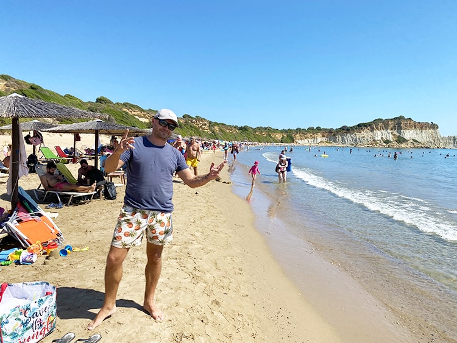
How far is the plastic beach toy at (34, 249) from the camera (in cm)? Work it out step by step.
Edges: (28, 252), (41, 243)
Physical size ≈ 22.3 cm
Size in the image = √((41 - 28)² + (252 - 243)²) = 16 px
Focal length ≈ 280 px
Depth = focal length · physical size / size in the image = 280 · 22.3 / 16 = 390.2 cm
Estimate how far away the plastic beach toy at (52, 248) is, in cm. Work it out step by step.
Edges: (46, 250), (57, 243)
Physical size ≈ 20.0 cm
Size in the image = √((57 - 46)² + (250 - 243)²) = 13 px
Depth = focal length · physical size / size in the image = 280 · 20.0 / 13 = 430.8 cm
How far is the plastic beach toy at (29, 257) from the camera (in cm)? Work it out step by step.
Edges: (19, 257), (37, 257)
Physical size ≈ 23.2 cm
Size in the image = 37 - 19 = 18 px
Depth = focal length · physical size / size in the image = 280 · 23.2 / 18 = 360.9 cm
